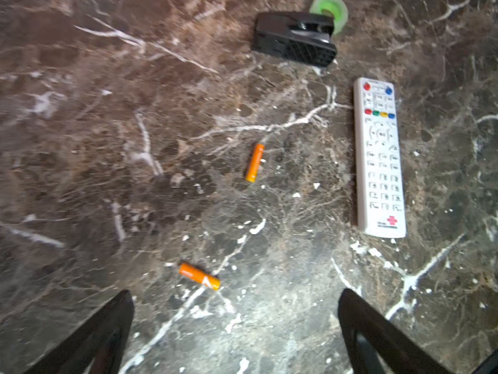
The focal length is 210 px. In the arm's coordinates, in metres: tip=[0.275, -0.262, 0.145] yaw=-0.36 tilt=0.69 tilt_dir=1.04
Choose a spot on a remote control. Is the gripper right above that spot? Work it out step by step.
Remote control: at (379, 156)
Going straight down, the gripper lands at: (214, 259)
Gap right in the image ≈ 0.191 m
Gap up in the image ≈ 0.106 m
Image right, in the arm's axes = (cos(yaw), sin(yaw)) = (cos(-0.36), sin(-0.36)) = (0.936, -0.352)
Image up, in the arm's axes = (-sin(yaw), cos(yaw)) = (0.352, 0.936)
Move = gap right × image right + gap up × image up = 0.191 × (0.936, -0.352) + 0.106 × (0.352, 0.936) = (0.216, 0.032) m
New position = tip + move = (0.275, -0.262) + (0.216, 0.032) = (0.491, -0.230) m
Length of the move = √(0.216² + 0.032²) = 0.218 m
Lined up (within 0.02 m)? 0.218 ≥ 0.02, so no
